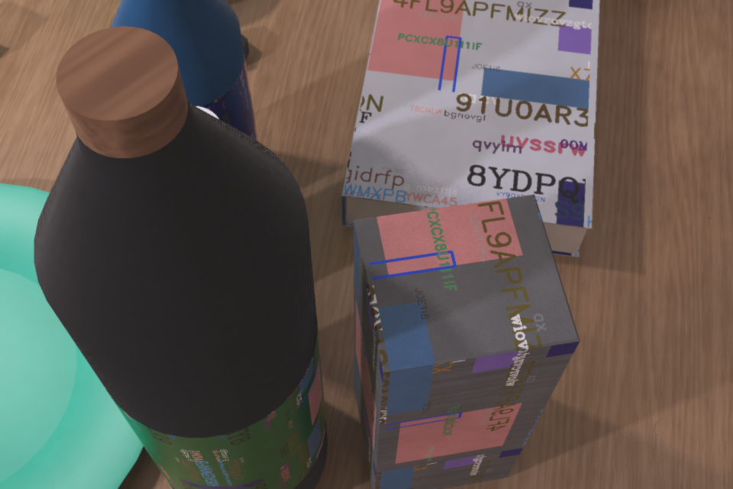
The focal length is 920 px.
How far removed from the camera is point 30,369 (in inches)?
20.30

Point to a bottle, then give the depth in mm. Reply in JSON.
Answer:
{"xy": [184, 273], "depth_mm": 261}

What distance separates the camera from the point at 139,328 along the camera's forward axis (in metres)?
0.269

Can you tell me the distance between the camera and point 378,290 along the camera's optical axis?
0.340 m

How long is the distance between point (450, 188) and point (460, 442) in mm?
173

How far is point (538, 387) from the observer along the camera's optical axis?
370 millimetres

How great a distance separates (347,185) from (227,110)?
0.305 feet

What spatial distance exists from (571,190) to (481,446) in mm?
180

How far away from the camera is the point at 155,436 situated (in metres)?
0.353

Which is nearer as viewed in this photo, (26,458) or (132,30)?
(132,30)

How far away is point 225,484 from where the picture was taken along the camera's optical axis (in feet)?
1.315

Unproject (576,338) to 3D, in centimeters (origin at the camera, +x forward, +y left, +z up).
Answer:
(33.2, -7.6, -3.4)

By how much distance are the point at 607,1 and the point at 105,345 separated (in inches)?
19.87

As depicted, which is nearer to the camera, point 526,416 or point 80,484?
point 526,416

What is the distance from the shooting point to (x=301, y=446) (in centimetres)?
41.1

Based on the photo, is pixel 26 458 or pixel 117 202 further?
pixel 26 458

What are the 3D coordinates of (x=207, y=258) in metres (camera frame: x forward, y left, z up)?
(0.262, 0.045, -0.004)

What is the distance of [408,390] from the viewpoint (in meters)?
0.346
